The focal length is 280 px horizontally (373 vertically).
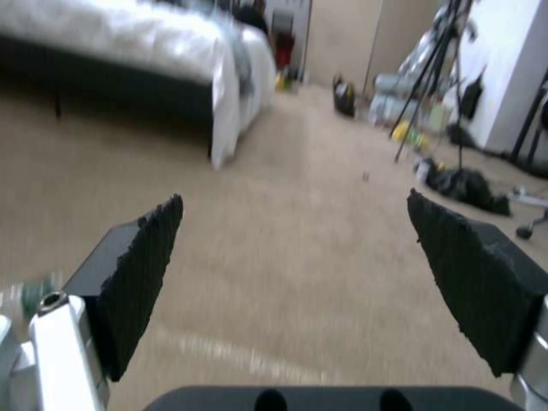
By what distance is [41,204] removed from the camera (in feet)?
3.527

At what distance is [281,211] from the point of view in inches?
53.95

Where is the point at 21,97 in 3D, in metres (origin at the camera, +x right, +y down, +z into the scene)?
(-1.694, -0.540, 1.871)

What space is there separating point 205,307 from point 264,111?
7.293 ft

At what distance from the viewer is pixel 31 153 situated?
4.418 feet

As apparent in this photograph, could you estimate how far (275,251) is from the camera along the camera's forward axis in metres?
1.117

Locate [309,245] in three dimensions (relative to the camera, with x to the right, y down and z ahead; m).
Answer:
(0.153, 0.130, 1.187)

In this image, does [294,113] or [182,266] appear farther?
[294,113]

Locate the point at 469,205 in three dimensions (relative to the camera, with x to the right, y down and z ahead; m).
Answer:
(1.328, 0.002, 1.872)

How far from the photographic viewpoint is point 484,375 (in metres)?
0.835

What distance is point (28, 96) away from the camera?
6.264 feet

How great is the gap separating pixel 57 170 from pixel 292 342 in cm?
122.5

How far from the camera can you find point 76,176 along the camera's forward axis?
1.263 meters

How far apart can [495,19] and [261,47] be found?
114.13 inches

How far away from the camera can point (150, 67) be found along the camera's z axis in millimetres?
1541

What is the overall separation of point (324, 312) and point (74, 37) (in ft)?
5.597

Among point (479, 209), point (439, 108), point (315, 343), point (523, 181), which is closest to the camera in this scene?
point (315, 343)

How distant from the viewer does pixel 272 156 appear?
6.276 ft

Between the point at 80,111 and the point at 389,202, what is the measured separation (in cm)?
207.6

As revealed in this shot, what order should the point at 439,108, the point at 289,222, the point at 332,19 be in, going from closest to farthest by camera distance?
the point at 289,222 < the point at 439,108 < the point at 332,19

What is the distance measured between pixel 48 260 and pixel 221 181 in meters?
0.781

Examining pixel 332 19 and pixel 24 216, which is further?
pixel 332 19

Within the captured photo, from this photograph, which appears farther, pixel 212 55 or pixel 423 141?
pixel 423 141
